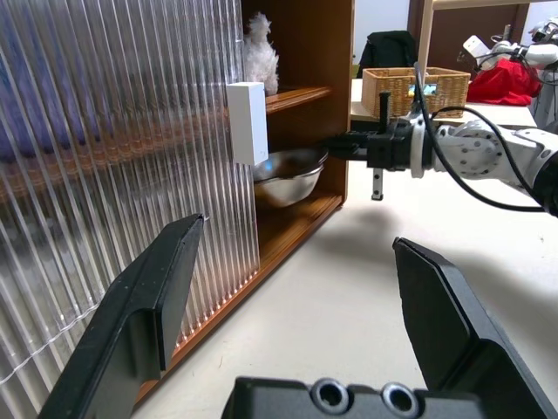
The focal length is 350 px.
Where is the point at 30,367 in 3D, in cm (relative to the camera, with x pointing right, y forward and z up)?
(-11.7, 16.0, -7.5)

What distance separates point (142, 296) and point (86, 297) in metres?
0.135

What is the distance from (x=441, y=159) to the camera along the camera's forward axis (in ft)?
1.123

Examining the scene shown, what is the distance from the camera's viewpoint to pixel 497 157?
326 millimetres

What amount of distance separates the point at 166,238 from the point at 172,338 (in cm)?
2.4

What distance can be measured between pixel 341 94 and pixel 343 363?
28.6cm

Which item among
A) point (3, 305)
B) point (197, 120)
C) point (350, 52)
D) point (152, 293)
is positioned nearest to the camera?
point (152, 293)

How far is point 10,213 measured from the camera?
0.464 ft

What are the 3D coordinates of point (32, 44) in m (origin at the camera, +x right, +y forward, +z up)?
(-0.100, 0.138, 0.068)

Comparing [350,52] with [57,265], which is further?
[350,52]

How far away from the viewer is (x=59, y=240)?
16.1 cm

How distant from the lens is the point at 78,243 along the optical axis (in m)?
0.169

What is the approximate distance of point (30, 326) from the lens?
0.514ft

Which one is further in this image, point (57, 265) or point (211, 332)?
point (211, 332)

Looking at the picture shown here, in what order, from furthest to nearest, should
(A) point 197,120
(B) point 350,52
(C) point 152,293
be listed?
(B) point 350,52 → (A) point 197,120 → (C) point 152,293

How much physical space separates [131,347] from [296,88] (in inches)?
14.33

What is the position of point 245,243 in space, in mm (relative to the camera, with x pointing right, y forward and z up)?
(-28, 288, -27)

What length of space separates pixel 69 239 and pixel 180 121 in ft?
0.298

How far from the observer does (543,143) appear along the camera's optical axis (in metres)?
0.306

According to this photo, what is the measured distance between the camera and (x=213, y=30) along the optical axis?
0.214 meters

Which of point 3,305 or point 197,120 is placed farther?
point 197,120

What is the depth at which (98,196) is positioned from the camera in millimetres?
173

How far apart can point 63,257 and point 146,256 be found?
0.371ft
